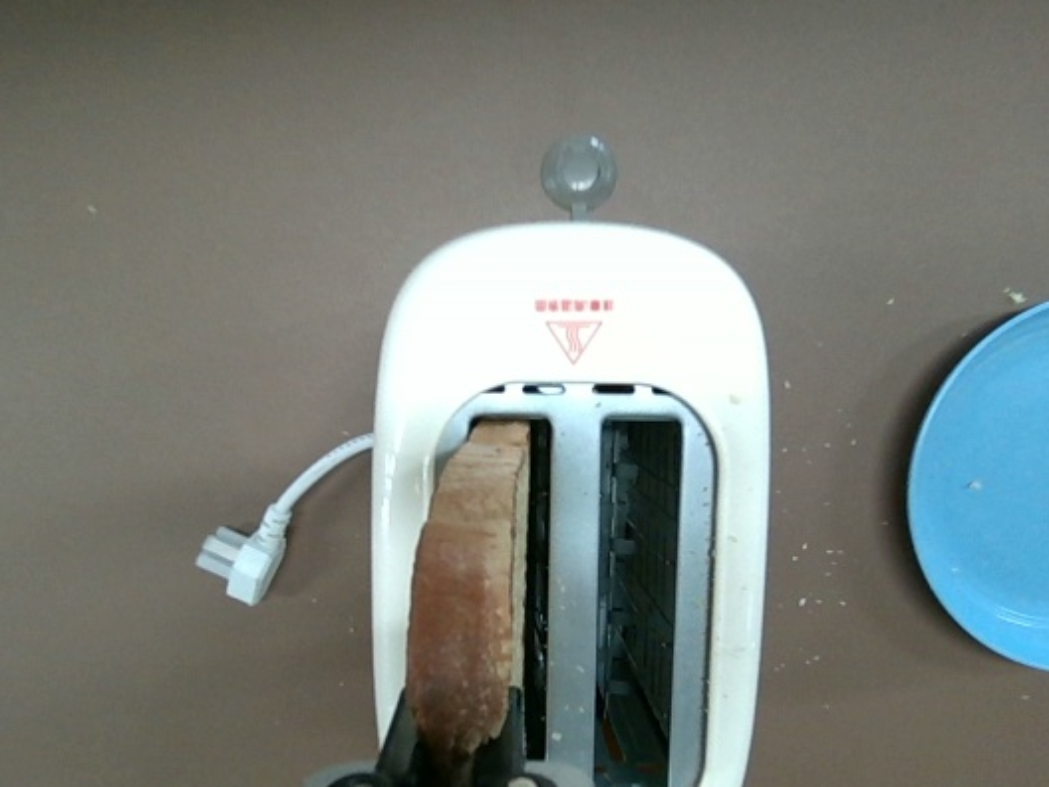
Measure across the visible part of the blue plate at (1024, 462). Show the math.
Real size ~ 17.8 cm
Edge pixels: (1022, 314), (1022, 662)
Size in pixels = 662 - 314 = 348 px
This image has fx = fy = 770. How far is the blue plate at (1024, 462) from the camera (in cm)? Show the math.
Depth = focal length * real size / size in pixels = 770 * 17.8 / 348 = 39.4 cm
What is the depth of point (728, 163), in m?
0.387
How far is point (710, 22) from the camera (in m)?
0.380
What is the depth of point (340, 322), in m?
0.388
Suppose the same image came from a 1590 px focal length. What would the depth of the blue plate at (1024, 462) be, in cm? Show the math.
Depth = focal length * real size / size in pixels = 1590 * 17.8 / 348 = 81.3 cm
